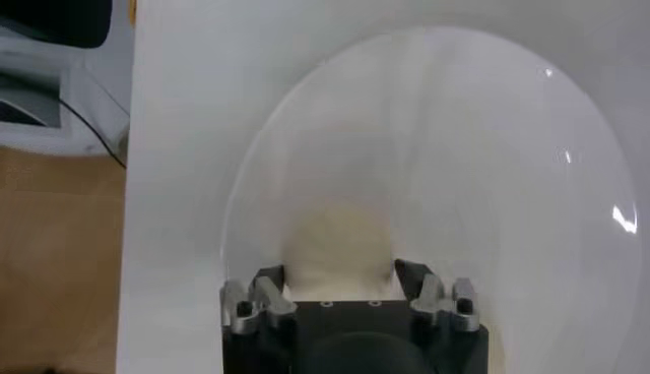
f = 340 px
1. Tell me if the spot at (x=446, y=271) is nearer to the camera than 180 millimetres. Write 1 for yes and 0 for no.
0
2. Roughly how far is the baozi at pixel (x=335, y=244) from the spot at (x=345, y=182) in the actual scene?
Roughly 44 millimetres.
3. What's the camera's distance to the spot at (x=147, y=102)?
Roughly 224 millimetres.
